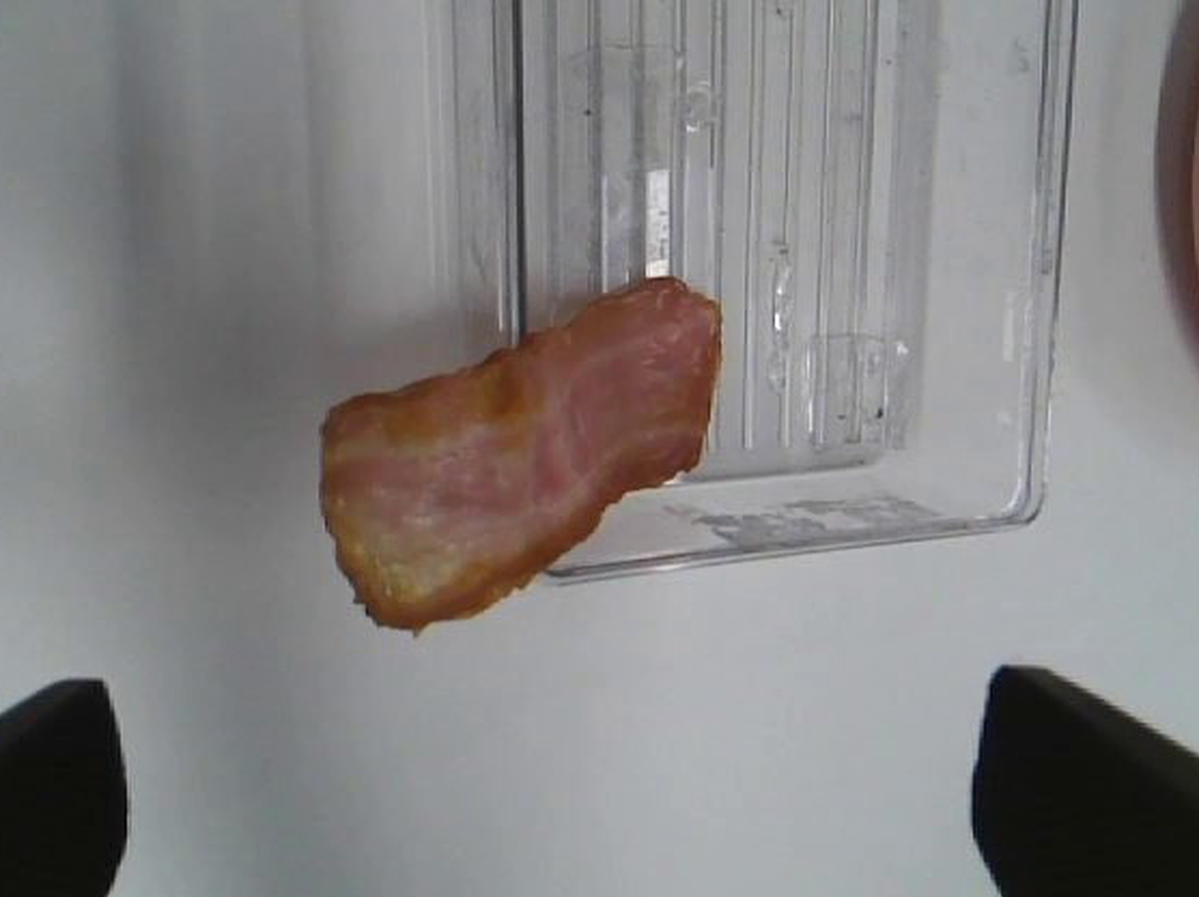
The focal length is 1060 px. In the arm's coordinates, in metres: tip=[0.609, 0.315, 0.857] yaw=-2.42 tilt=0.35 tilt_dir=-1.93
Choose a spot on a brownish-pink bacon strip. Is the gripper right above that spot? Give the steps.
Brownish-pink bacon strip: pixel (519, 450)
Going straight down, the gripper lands at: (426, 581)
Error right in the image ≈ 0.020 m
Error up in the image ≈ 0.020 m
Image right, in the arm's axes = (cos(yaw), sin(yaw)) = (cos(-2.42), sin(-2.42)) = (-0.751, -0.661)
Image up, in the arm's axes = (-sin(yaw), cos(yaw)) = (0.661, -0.751)
Move = error right * image right + error up * image up = 0.020 * (-0.751, -0.661) + 0.020 * (0.661, -0.751) = (-0.002, -0.028) m
Goal = tip + move = (0.609, 0.315) + (-0.002, -0.028) = (0.607, 0.287) m
Distance to move = sqrt((-0.002)^2 + (-0.028)^2) = 0.028 m
Lined up (within 0.02 m)? 0.028 >= 0.02, so no
